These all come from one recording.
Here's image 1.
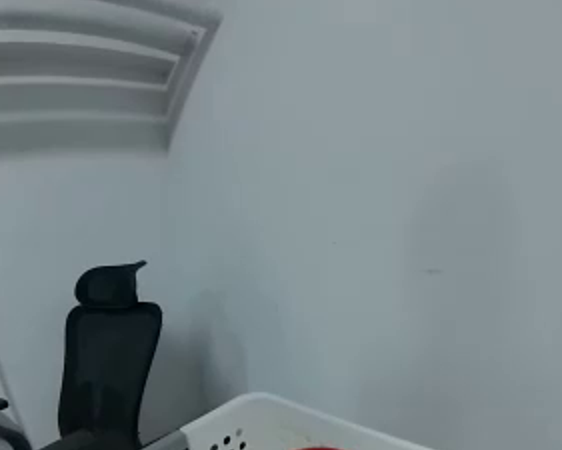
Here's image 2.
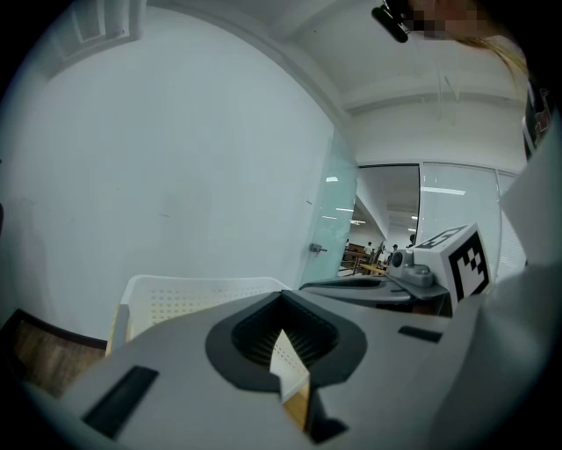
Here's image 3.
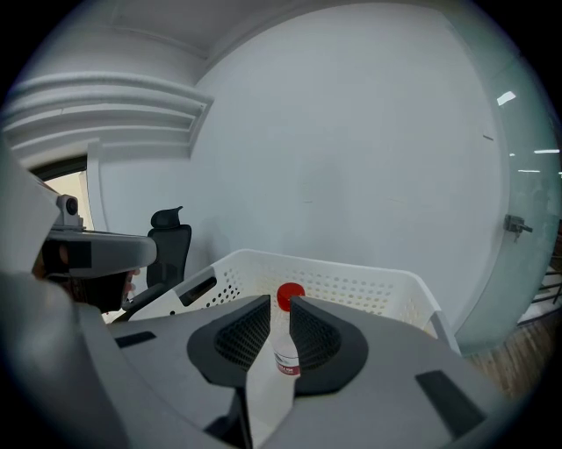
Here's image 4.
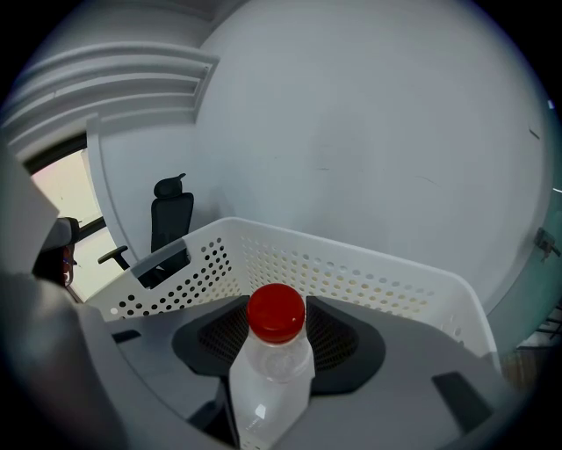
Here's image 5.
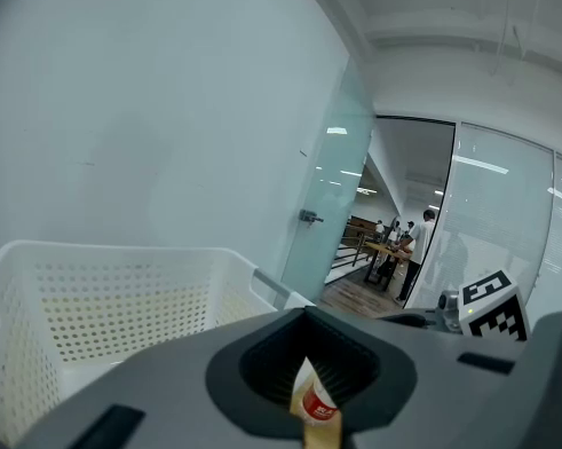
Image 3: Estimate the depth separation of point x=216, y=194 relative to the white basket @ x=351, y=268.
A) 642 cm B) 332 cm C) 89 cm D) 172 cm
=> C
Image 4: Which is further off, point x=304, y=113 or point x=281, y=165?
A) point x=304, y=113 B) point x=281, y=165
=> B
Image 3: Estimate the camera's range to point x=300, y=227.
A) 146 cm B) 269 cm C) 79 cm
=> C
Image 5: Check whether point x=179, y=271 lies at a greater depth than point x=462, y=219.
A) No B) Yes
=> A
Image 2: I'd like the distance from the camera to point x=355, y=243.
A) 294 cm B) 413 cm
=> B
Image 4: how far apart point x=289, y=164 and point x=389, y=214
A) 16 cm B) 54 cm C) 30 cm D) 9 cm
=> B
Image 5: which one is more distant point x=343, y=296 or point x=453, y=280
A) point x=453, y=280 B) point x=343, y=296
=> B
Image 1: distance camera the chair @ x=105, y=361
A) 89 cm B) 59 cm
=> A
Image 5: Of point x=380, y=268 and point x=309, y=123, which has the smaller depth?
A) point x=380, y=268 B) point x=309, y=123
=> B
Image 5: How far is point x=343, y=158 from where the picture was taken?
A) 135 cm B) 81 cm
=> A
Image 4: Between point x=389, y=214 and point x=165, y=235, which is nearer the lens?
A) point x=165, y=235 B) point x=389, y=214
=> B
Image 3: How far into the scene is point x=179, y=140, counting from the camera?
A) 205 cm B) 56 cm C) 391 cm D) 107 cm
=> D
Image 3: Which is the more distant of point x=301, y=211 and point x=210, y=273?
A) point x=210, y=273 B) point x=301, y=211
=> B
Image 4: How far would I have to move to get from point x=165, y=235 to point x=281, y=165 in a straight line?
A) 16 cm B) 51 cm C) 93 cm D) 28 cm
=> C
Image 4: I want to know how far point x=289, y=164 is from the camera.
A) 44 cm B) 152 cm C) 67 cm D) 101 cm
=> C
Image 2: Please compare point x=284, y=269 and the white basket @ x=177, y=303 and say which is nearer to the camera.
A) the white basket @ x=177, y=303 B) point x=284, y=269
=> A
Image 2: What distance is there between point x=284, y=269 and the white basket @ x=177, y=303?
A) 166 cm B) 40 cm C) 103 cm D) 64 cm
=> C
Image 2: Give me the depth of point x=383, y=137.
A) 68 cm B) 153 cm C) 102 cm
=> B
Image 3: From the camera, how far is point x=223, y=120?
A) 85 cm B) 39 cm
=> A
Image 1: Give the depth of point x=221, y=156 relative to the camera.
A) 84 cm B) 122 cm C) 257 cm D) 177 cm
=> B
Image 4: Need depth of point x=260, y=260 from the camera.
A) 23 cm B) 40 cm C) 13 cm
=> A
